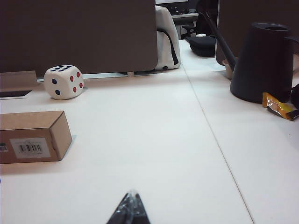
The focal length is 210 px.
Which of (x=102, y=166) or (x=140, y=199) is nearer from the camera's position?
(x=140, y=199)

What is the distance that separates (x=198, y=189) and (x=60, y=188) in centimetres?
19.8

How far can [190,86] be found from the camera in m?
0.636

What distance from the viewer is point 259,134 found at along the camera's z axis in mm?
398

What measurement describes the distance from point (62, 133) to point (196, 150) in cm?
23.9

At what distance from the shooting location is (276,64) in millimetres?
475

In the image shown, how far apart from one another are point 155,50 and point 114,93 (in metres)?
0.211

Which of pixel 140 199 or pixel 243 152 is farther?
pixel 243 152

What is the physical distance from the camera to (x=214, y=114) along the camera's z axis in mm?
476

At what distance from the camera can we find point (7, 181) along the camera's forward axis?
1.082 feet

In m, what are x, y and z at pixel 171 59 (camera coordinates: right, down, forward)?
(0.072, -0.191, 0.783)

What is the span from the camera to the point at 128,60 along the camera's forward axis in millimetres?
724

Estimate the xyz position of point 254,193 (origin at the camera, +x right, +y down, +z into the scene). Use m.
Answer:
(0.135, 0.108, 0.281)

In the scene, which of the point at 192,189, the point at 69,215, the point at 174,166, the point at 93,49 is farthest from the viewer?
the point at 93,49

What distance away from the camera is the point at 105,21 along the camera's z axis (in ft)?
2.182

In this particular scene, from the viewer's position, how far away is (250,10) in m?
0.642

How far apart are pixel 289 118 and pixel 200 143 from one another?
20.6 centimetres
